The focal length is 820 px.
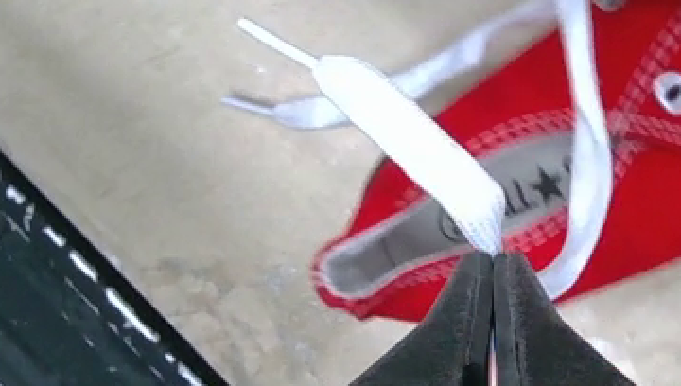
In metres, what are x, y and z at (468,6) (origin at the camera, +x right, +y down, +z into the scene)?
(0.040, -0.058, 0.254)

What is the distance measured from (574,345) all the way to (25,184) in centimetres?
26.6

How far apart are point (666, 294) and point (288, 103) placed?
0.450 ft

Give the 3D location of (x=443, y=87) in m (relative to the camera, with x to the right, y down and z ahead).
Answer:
(0.033, -0.033, 0.260)

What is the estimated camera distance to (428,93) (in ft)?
0.860

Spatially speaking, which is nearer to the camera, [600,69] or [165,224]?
[600,69]

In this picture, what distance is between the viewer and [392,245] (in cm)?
20.2

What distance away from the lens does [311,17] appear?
27.3 centimetres

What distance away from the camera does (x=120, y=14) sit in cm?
29.7

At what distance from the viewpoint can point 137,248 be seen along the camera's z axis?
0.307 m

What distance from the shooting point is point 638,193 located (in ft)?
0.654

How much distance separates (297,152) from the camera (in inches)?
11.05

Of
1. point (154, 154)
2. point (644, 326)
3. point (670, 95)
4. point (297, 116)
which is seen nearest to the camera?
point (670, 95)

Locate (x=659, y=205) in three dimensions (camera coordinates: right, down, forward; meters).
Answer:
(0.080, 0.003, 0.197)

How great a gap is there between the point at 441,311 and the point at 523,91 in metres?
0.109

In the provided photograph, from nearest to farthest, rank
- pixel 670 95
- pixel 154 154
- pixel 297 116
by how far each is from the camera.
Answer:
pixel 670 95 → pixel 297 116 → pixel 154 154

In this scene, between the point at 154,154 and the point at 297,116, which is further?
the point at 154,154

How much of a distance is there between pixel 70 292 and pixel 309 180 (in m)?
0.100

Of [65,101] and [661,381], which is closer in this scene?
[661,381]

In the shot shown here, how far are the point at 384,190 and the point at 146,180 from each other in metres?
0.117

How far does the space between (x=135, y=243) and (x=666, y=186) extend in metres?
0.189

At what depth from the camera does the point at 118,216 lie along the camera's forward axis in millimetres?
308

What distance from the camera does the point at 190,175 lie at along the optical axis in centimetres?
29.6
